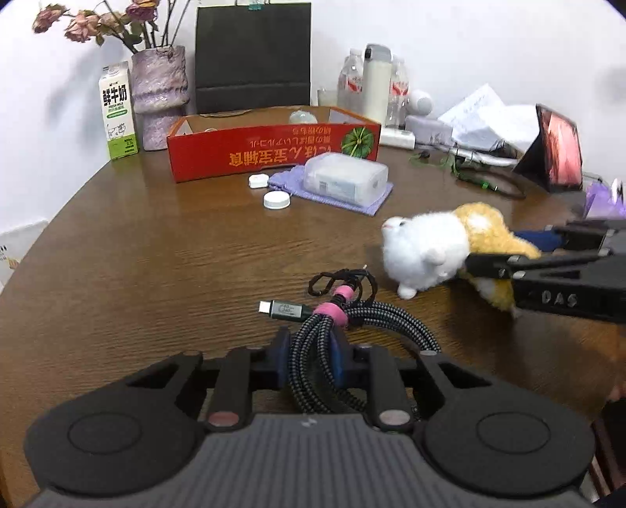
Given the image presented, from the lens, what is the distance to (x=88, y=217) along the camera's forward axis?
0.314 m

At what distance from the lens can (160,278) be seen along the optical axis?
22.3 centimetres

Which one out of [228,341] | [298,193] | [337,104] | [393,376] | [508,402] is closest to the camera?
[508,402]

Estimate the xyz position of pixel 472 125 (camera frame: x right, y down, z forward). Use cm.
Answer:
(49.6, -41.8, 72.4)

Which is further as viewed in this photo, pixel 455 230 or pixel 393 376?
pixel 455 230

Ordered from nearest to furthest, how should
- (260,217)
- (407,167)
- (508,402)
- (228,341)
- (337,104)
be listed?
(508,402) < (228,341) < (260,217) < (407,167) < (337,104)

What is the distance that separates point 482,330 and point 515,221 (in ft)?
0.787

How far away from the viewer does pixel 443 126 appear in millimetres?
578

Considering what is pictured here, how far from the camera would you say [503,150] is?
24.25 inches

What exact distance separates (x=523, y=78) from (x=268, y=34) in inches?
36.99

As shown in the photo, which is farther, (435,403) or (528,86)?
(528,86)

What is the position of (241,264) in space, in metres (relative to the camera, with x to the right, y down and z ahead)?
(-0.058, 0.002, 0.242)

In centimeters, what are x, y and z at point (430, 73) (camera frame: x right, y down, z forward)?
(35.5, -56.2, 68.3)

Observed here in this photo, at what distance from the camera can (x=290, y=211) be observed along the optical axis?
316 millimetres

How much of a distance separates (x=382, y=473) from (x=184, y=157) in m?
0.418

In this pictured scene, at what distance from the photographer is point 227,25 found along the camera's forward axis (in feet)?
1.463

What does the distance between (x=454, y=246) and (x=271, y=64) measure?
56.2cm

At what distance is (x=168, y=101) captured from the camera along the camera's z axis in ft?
1.634

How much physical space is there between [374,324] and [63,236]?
381mm

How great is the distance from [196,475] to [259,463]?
0.041 ft

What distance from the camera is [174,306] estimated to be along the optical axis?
0.199 metres

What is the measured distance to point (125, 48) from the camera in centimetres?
46.5

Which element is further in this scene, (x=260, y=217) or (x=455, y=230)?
(x=260, y=217)
